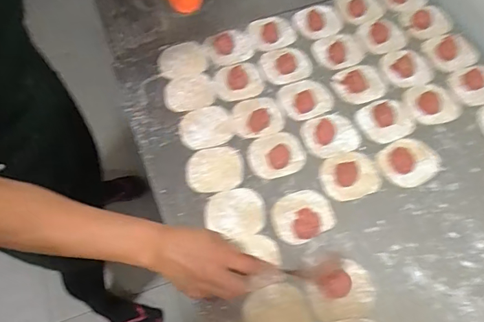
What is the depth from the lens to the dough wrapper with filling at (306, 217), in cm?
59.4
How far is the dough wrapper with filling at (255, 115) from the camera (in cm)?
67.2
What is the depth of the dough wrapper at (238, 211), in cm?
60.4
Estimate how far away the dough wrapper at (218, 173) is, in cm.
63.8
